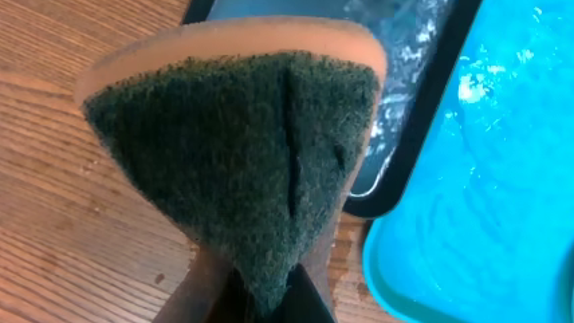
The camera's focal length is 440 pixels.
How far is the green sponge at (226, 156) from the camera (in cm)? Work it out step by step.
Real size ≈ 4.2 cm
Edges: (167, 216), (326, 58)
Size in the image = sqrt((326 - 167)^2 + (216 - 58)^2) = 224 px
Distance from the camera = focal length * real size / size in the image = 440 * 4.2 / 224 = 8.2 cm
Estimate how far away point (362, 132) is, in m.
0.09
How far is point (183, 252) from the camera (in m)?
0.34
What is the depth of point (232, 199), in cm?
7.9
